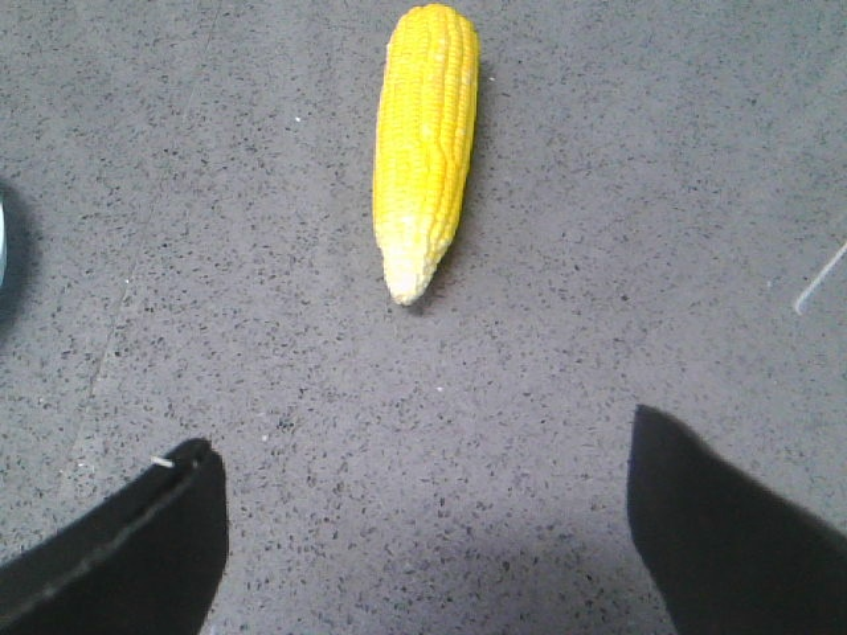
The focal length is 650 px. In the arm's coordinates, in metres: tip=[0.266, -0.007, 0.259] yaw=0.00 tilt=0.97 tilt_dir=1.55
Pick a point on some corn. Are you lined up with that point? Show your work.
Corn: pixel (428, 102)
Where the gripper would land if it went straight down: (429, 625)
Gap right in the image ≈ 0.004 m
Gap up in the image ≈ 0.225 m
Image right, in the arm's axes = (cos(yaw), sin(yaw)) = (cos(0.00), sin(0.00)) = (1.000, 0.000)
Image up, in the arm's axes = (-sin(yaw), cos(yaw)) = (0.000, 1.000)
Move = gap right * image right + gap up * image up = 0.004 * (1.000, 0.000) + 0.225 * (0.000, 1.000) = (0.004, 0.225) m
New position = tip + move = (0.266, -0.007) + (0.004, 0.225) = (0.270, 0.218) m
Distance to move = sqrt(0.004^2 + 0.225^2) = 0.225 m
Lined up (within 0.02 m)? 0.225 >= 0.02, so no
